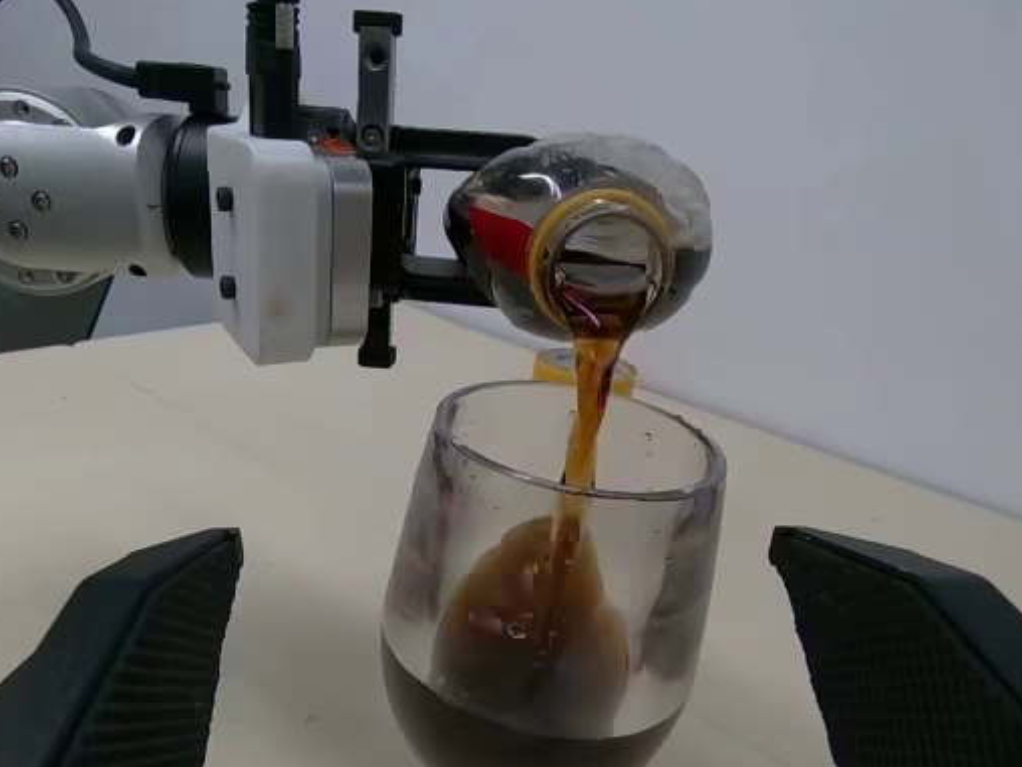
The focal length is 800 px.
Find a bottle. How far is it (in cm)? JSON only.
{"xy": [582, 234], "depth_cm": 15.7}
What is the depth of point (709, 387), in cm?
69.5
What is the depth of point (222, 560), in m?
0.093
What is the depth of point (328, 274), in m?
0.196
